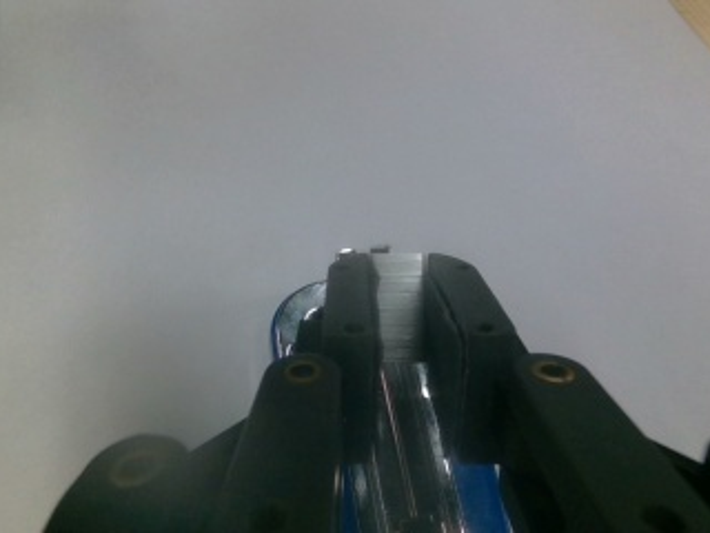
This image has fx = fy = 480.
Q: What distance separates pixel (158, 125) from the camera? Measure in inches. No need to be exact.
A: Looks like 8 in.
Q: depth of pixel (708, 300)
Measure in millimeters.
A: I'd say 166 mm.
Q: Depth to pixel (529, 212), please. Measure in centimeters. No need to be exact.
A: That's 18 cm.
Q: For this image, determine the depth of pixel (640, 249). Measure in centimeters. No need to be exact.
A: Its depth is about 18 cm.
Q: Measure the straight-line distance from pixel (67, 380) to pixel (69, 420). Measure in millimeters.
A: Best guess: 13 mm.
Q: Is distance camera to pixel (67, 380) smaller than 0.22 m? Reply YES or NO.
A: YES
